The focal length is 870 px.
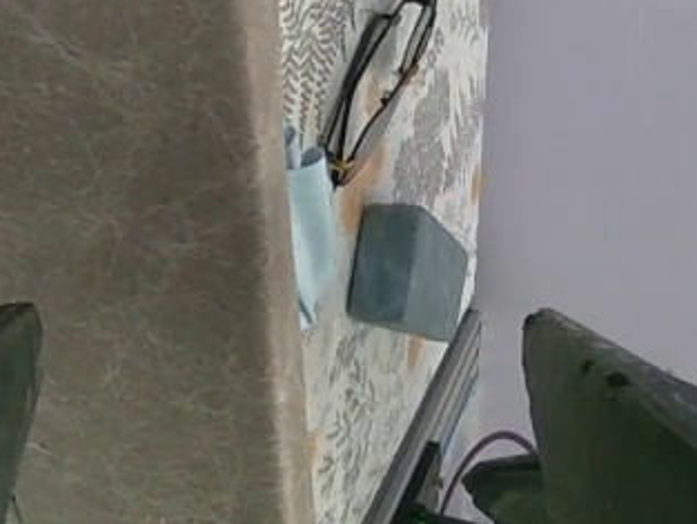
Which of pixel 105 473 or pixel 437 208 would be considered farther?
pixel 437 208

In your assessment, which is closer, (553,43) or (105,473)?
(105,473)

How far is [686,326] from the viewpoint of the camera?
2.829 ft

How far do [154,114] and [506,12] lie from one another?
70.3 centimetres

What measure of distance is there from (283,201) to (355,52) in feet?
0.984

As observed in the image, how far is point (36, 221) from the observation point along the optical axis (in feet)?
0.496

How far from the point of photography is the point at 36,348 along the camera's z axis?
147 millimetres

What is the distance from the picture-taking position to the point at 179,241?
0.481ft

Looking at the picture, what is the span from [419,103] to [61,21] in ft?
1.498

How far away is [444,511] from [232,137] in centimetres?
72.8

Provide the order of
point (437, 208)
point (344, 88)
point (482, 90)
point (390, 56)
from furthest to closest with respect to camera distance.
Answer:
point (482, 90), point (437, 208), point (390, 56), point (344, 88)

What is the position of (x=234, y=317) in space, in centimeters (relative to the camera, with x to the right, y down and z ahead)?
(-2.0, 1.0, 15.2)

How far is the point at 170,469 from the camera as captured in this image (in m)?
0.173

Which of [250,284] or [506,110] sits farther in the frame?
[506,110]

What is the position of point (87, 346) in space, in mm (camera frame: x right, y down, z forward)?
(-49, 16, 163)

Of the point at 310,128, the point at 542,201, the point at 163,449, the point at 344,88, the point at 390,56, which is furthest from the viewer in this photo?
the point at 542,201

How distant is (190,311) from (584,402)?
6.9 cm

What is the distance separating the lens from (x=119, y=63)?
13.3 centimetres

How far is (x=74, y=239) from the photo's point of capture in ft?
0.496

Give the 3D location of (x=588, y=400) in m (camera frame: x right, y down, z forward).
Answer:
(0.032, 0.018, 0.119)

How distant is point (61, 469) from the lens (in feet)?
0.596

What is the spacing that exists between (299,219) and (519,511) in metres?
0.147

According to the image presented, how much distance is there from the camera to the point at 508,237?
87.8 centimetres
